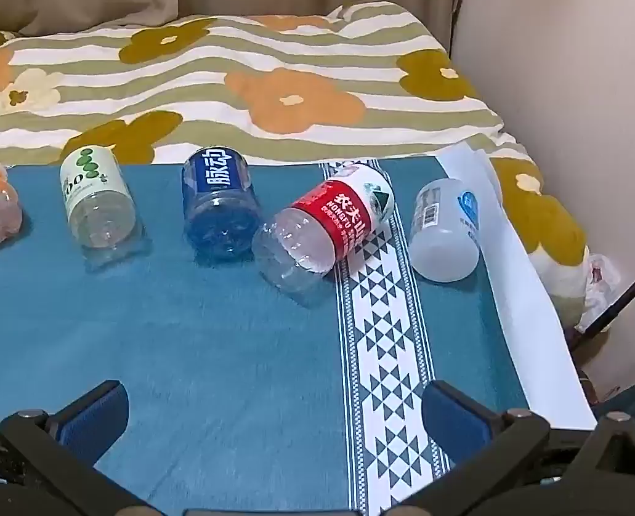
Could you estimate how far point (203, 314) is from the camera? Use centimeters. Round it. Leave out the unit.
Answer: 35
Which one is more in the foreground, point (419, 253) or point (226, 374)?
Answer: point (226, 374)
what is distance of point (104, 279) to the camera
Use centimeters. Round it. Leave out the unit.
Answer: 36
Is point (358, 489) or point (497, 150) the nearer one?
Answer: point (358, 489)
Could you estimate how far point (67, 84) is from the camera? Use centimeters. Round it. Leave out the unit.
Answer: 97
